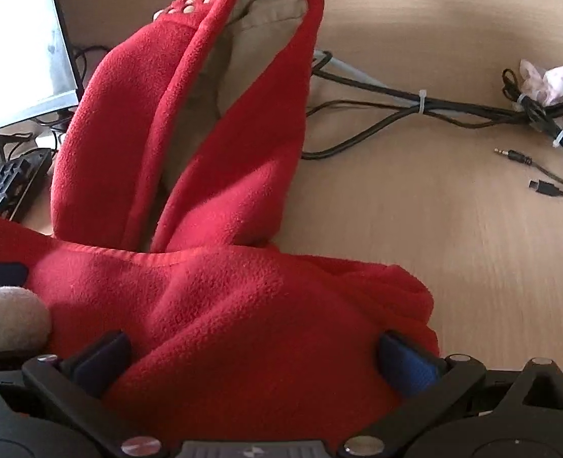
Prompt: Tell me whether point column 485, row 268 is closer to the camera than point column 403, row 346.
[1] Yes
[2] No
Response: 2

Prompt: By what amount is point column 399, row 219 deeper than the wooden desk at column 477, row 299?
[1] 25mm
[2] 55mm
Response: 2

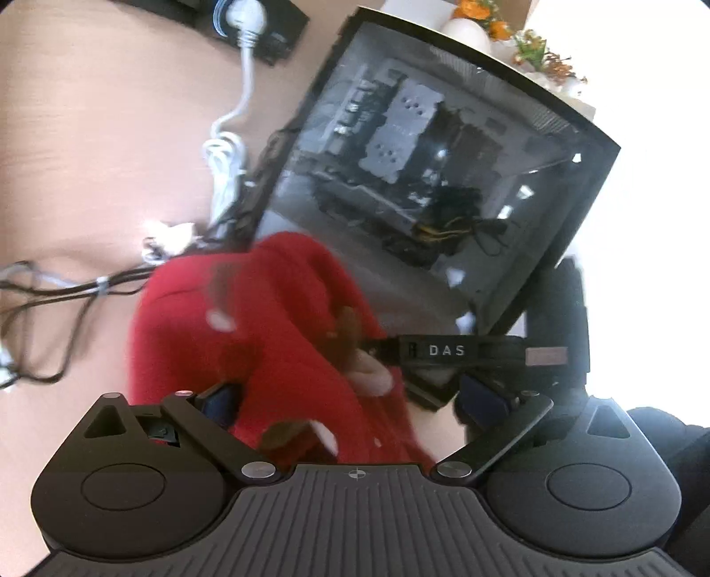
Prompt: Tell me whether the wooden table at column 89, row 155 is closer to the camera than point column 133, row 176.
[1] No
[2] Yes
Response: 2

Prompt: By what amount is point column 427, row 158 deeper than point column 529, row 411?
[1] 402mm
[2] 271mm
Response: 2

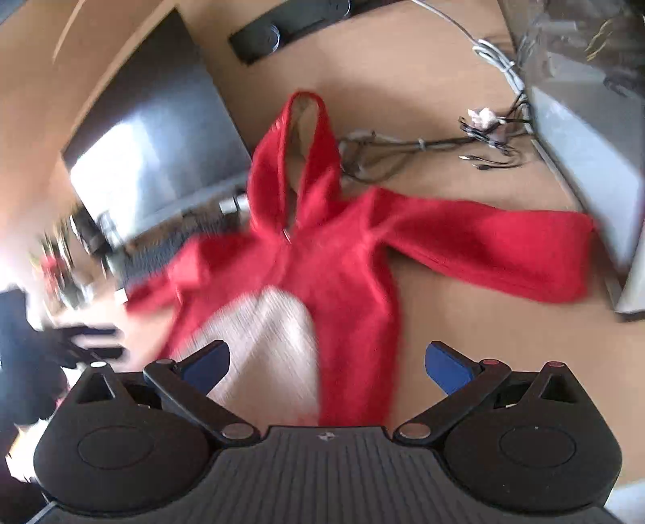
Prompt: Tell me whether the black power strip at column 290, row 24 is closer to the camera than point column 542, row 309.
[1] No
[2] Yes
Response: 1

Prompt: By what amount is point column 327, row 176 deeper than point column 571, row 348?
[1] 408mm
[2] 260mm
Response: 2

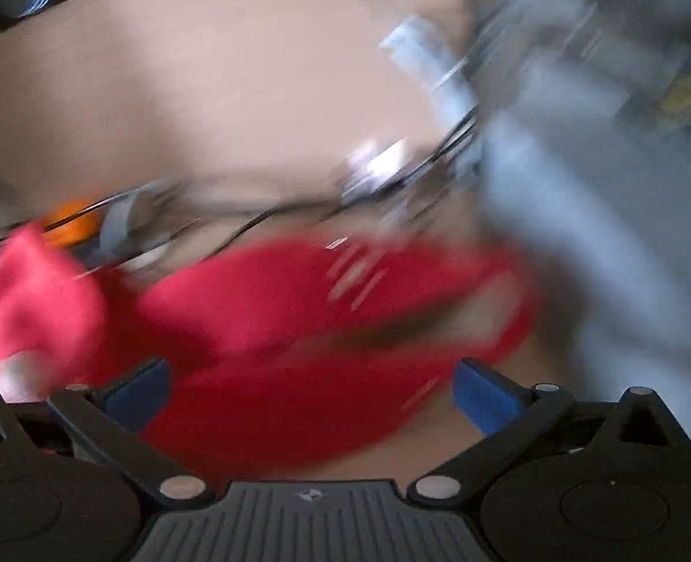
Prompt: Tell me whether point column 78, row 215 is closer to the camera than point column 630, row 425.
[1] Yes
[2] No
Response: 2

Prompt: By what amount is point column 55, row 36 deeper than point column 399, row 558?
[1] 272mm
[2] 398mm
[3] 850mm
[4] 581mm
Response: 1

